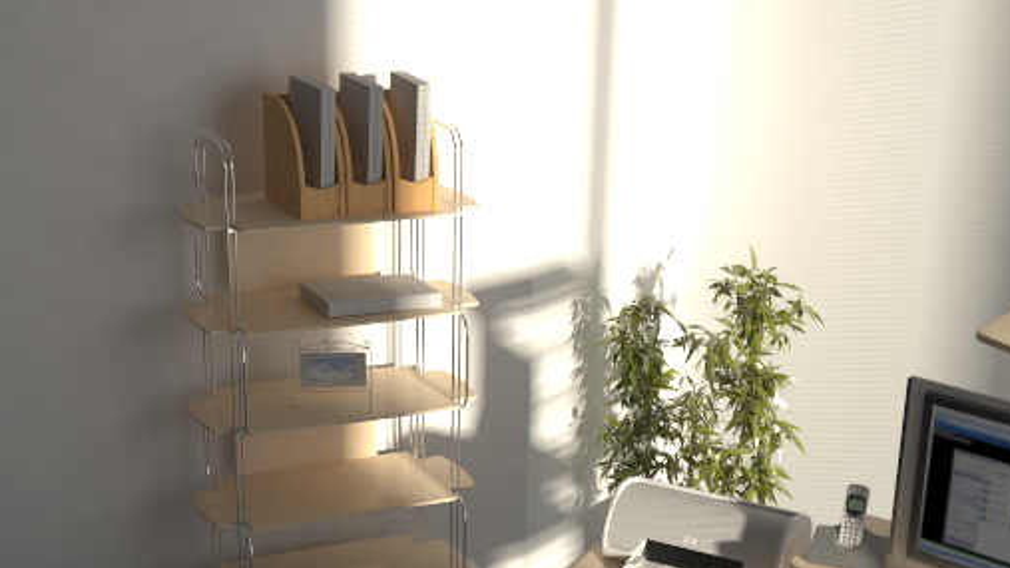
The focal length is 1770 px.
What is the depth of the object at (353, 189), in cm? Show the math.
Opposite edges: (345, 90), (355, 218)
Real size ≈ 31.0 cm
Apparent size = √((355 - 345)² + (218 - 90)²) = 128 px
Distance from the camera = focal length × real size / apparent size = 1770 × 31.0 / 128 = 428.7 cm
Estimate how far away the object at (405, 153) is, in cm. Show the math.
Opposite edges: (402, 74), (416, 213)
Real size ≈ 34.3 cm
Apparent size = √((416 - 402)² + (213 - 74)²) = 140 px
Distance from the camera = focal length × real size / apparent size = 1770 × 34.3 / 140 = 433.6 cm
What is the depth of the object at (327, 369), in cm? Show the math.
Opposite edges: (295, 373), (369, 373)
Real size ≈ 18.6 cm
Apparent size = 369 - 295 = 74 px
Distance from the camera = focal length × real size / apparent size = 1770 × 18.6 / 74 = 444.9 cm
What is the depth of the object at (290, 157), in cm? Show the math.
Opposite edges: (285, 98), (288, 213)
Real size ≈ 27.7 cm
Apparent size = √((288 - 285)² + (213 - 98)²) = 115 px
Distance from the camera = focal length × real size / apparent size = 1770 × 27.7 / 115 = 426.3 cm
